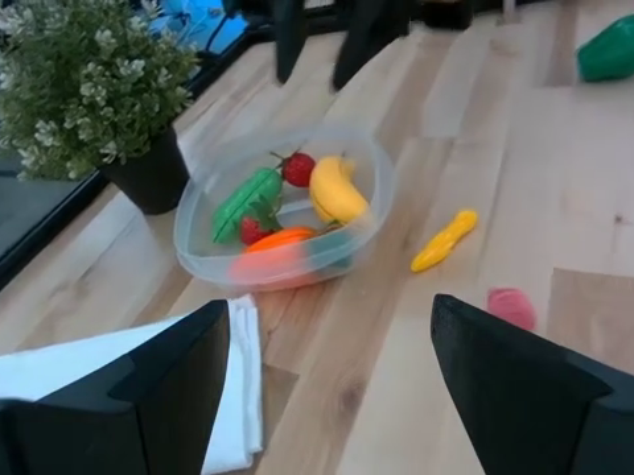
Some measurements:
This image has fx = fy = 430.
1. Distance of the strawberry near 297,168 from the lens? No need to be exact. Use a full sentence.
The distance from the camera to the strawberry near 297,168 is 39 centimeters.
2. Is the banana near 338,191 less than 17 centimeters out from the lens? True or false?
False
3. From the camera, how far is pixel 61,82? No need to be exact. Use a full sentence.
The distance from the camera to pixel 61,82 is 34 centimeters.
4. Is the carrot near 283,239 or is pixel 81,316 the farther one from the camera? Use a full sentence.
Of the carrot near 283,239 and pixel 81,316, the camera is farther from pixel 81,316.
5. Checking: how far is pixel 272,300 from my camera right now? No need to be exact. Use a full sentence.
The z-distance from the camera to pixel 272,300 is 33 centimeters.
